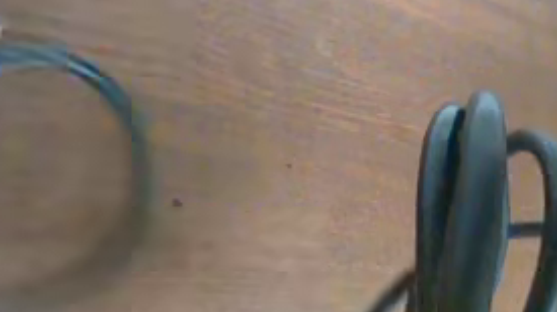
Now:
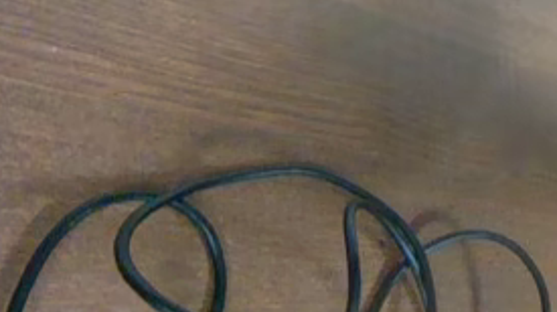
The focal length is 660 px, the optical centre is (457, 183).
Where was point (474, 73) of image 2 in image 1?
[317, 8]
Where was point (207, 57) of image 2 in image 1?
out of view
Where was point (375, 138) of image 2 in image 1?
[173, 76]
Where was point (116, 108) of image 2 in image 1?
out of view
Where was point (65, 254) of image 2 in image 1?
out of view
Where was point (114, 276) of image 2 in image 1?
out of view
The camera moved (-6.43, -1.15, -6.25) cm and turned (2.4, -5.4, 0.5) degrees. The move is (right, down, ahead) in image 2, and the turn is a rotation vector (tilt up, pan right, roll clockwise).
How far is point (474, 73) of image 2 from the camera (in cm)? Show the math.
In image 1: (317, 8)
Lens distortion: small
Without the rotation = (317, 8) rotated by (-2.4, 5.4, -0.5) degrees = (381, 41)
Parallax in x = 381 − 474 = -93 px
Pixels from centre = 381 − 457 = -76 px
Depth = (focal length × move right − pixels from centre × move ahead) / parallax = (660 × (-6.43) − (-76) × (-6.25)) / (-93) = (-4243.8 − 475) / (-93) = -4718.8 / (-93) = 50.7 cm
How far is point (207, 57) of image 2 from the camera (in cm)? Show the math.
In image 1: out of view, so can't triangulate
Estimated depth ≈ 36.5 cm
